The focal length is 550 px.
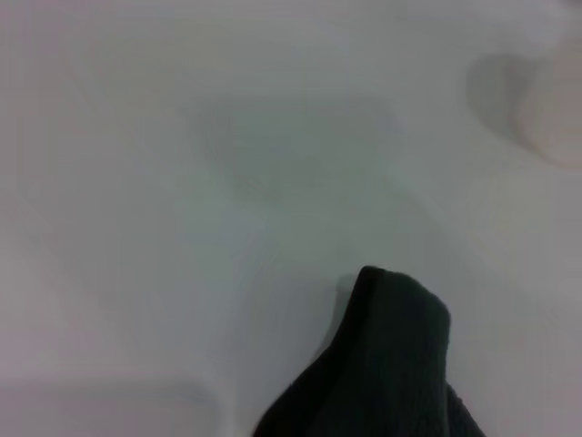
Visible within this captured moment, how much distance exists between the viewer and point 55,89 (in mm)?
255

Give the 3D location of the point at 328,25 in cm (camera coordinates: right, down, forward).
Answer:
(2.5, -11.1, 31.5)

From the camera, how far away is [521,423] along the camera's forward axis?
0.729ft

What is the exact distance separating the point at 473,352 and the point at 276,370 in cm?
8.4

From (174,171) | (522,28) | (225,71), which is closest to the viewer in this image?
(174,171)

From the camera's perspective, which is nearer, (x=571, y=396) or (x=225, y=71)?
(x=571, y=396)

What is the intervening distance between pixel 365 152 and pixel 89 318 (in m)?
0.149

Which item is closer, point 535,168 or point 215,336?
point 215,336

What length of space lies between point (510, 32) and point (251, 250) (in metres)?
0.230

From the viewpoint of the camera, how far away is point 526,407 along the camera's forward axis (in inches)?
8.90

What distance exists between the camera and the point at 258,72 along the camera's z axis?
287 millimetres

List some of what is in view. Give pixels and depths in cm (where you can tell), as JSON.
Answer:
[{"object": "rag", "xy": [387, 364]}, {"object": "paper cup", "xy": [555, 108], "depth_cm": 31.8}]

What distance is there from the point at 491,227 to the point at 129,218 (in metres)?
0.168

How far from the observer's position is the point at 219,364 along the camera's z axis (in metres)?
0.209

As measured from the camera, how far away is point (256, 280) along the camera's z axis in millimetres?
229

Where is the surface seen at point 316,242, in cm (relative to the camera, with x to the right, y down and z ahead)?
(1.4, 1.0, 24.4)

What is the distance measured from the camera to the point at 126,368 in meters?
0.201

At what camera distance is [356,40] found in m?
0.314
